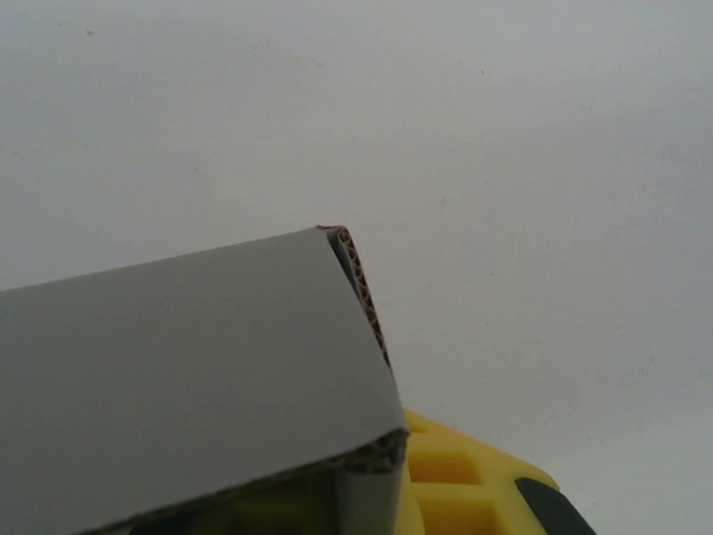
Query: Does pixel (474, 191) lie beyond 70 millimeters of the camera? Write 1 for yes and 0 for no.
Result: 1
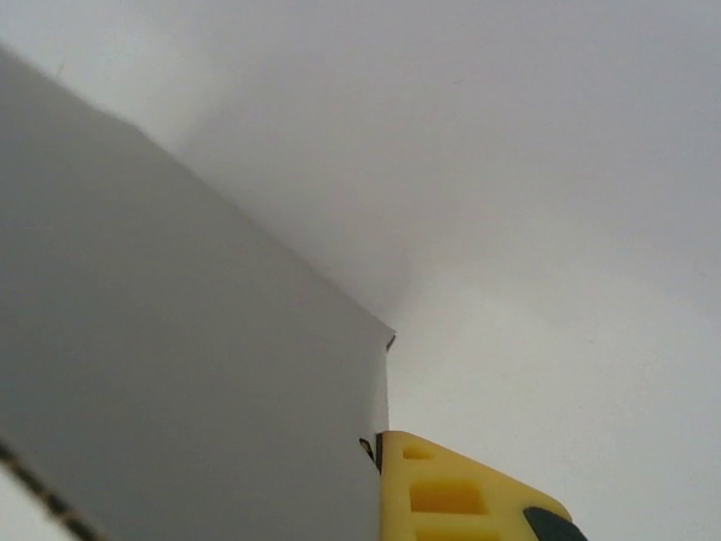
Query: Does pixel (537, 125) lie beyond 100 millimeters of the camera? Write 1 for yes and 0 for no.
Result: 1
